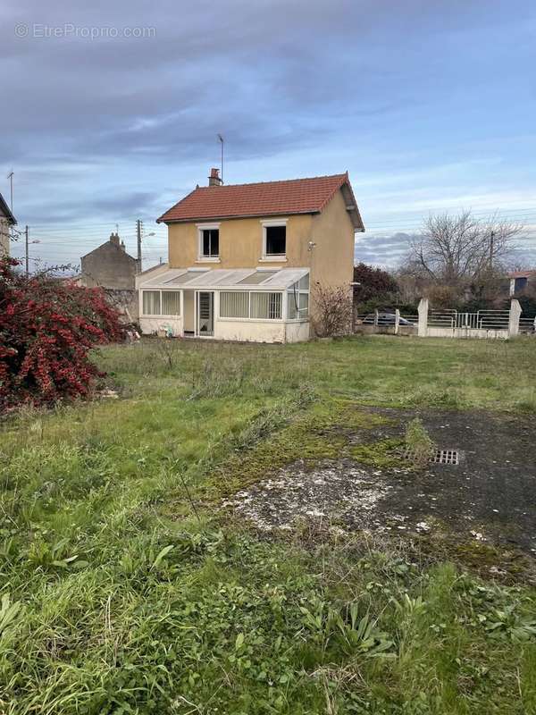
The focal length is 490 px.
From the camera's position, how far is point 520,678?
203 centimetres

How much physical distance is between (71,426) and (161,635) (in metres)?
3.99

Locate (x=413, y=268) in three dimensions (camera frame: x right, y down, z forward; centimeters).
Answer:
(1287, -788, 4350)

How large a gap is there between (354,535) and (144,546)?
4.32ft

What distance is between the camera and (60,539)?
10.1 ft

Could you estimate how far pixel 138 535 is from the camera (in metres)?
3.07

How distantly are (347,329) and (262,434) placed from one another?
18.5 m

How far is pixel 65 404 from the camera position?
282 inches

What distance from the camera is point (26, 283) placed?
795 cm

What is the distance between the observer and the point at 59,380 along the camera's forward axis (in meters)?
7.43

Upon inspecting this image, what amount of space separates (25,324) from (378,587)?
663cm

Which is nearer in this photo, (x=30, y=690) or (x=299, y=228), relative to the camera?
(x=30, y=690)

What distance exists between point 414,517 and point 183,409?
3900 millimetres

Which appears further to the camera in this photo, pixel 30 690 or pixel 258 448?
pixel 258 448

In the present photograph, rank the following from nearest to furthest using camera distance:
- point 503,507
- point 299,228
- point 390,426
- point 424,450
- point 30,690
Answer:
point 30,690 < point 503,507 < point 424,450 < point 390,426 < point 299,228

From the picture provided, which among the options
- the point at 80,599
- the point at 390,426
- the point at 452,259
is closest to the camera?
the point at 80,599

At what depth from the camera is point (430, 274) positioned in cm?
4209

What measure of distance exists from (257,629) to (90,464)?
8.86ft

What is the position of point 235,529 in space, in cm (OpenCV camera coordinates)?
(-22, 114, 326)

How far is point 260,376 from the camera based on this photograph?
952cm

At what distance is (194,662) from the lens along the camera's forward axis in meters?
2.12

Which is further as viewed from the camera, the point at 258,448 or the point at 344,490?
the point at 258,448

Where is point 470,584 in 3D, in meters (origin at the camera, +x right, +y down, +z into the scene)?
(1.09, 1.22, 2.63)
